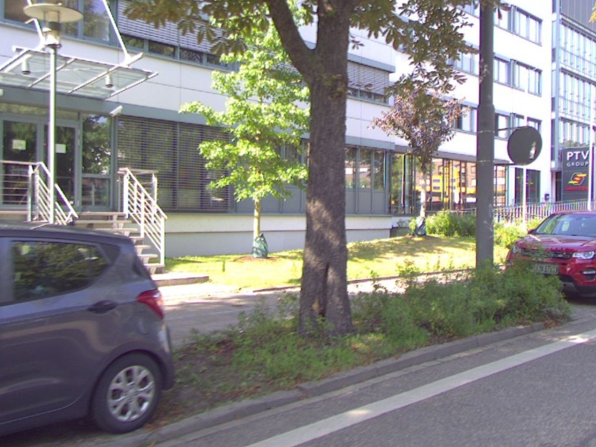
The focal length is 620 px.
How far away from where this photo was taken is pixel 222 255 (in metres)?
18.1

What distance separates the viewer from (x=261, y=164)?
52.1 ft

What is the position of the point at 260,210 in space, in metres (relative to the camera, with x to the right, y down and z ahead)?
(-1.01, -0.33, 16.27)

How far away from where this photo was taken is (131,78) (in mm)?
16720

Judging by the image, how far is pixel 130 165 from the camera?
1683cm

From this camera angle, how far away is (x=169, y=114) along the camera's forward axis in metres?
17.5

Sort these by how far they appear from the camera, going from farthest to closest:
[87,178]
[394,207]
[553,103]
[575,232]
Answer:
[553,103], [394,207], [87,178], [575,232]

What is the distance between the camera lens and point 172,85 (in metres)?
17.6

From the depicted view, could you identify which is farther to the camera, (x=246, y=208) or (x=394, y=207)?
(x=394, y=207)

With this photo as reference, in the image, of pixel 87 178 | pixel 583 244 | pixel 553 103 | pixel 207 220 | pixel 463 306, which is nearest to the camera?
pixel 463 306

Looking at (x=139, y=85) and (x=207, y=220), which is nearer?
(x=139, y=85)

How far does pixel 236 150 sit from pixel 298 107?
5987 mm

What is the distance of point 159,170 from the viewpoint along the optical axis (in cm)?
1779

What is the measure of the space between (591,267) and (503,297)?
11.9ft

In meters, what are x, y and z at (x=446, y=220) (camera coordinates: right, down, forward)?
(5.35, -0.11, 22.71)

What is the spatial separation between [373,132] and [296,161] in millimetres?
4162

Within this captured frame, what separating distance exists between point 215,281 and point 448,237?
444 inches

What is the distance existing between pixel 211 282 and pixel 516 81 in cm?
2998

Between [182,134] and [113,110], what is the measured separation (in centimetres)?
281

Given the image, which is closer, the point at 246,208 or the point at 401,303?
the point at 401,303

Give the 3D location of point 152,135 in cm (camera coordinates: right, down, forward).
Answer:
(-421, -244, 1768)

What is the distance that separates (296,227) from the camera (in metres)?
21.3

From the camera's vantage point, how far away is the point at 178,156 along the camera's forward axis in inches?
713
